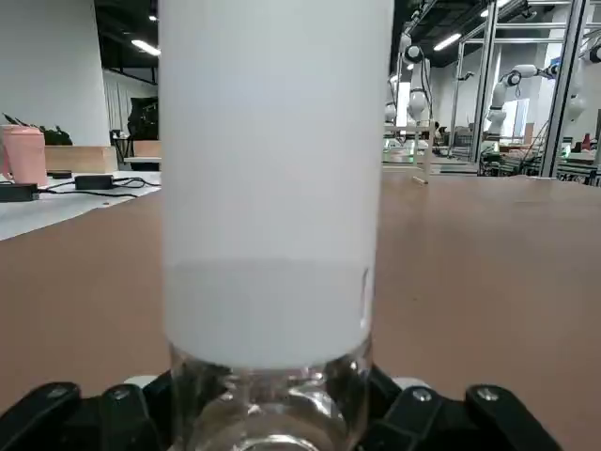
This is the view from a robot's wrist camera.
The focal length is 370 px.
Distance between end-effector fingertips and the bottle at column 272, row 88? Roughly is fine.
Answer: 11cm
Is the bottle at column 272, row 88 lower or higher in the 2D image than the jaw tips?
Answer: higher
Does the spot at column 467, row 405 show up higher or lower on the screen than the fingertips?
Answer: lower
